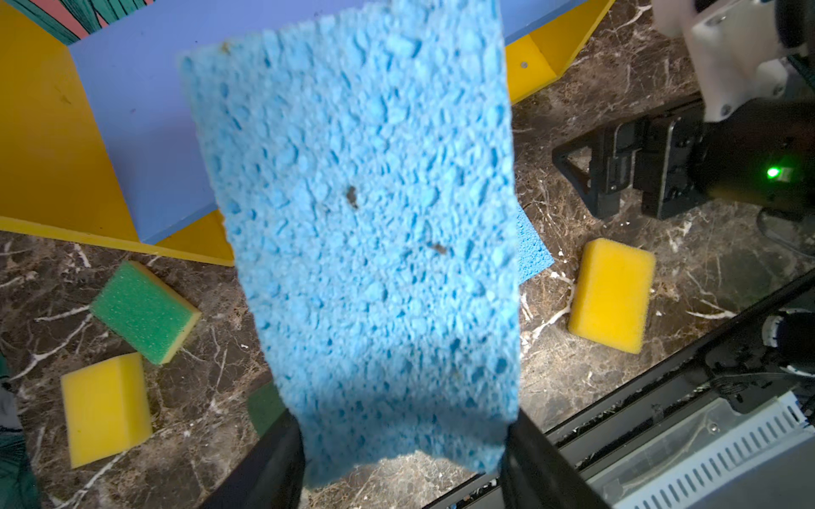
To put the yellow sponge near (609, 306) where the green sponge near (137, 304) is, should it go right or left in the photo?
Left

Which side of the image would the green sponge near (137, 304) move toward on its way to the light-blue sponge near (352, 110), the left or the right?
Right

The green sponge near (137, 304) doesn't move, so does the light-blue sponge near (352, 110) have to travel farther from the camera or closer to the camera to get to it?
Farther

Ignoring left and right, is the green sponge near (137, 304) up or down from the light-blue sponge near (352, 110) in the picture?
Down

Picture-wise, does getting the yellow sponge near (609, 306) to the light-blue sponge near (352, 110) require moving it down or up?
Up

